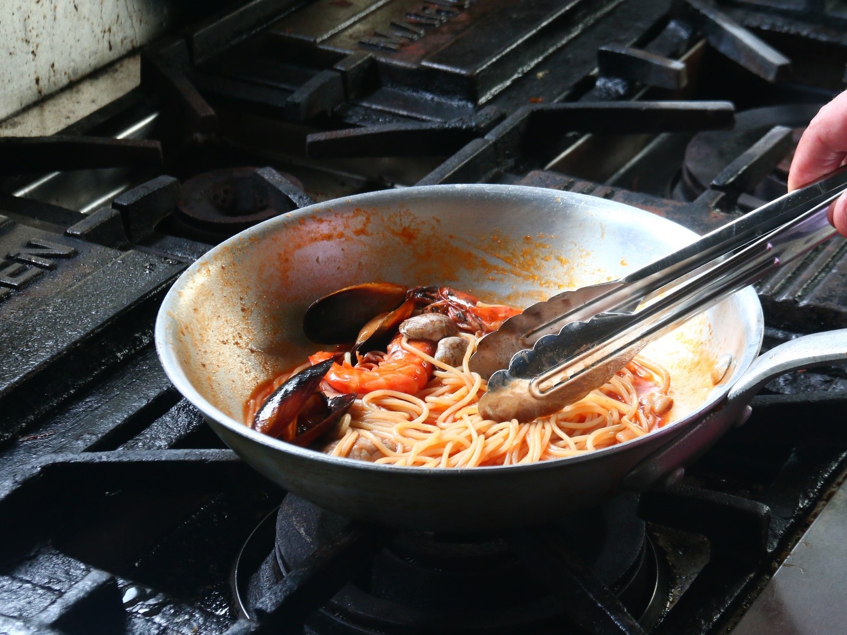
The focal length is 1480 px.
The segment joining the metal tongs located at (666, 294) and the burner cap located at (232, 199) has a length of 0.32 m.
The actual length of the burner cap located at (232, 199) is close to 0.07 m.
To fit around the cooked shrimp located at (384, 369), the fingers should spread 0.02 m.
A ruler laid along the pasta in pan located at (458, 417) would read about 0.19 m.
